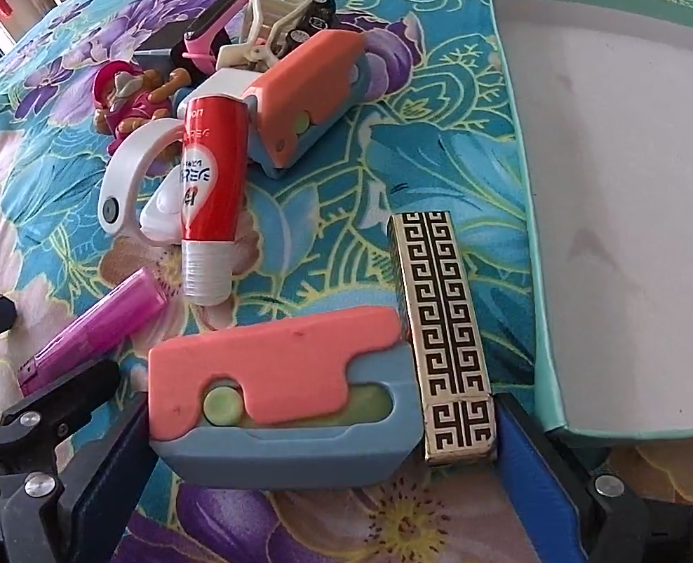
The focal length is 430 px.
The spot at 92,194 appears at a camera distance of 0.193 m.
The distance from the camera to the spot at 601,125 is 0.159 m.
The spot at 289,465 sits 0.095 m from the camera.
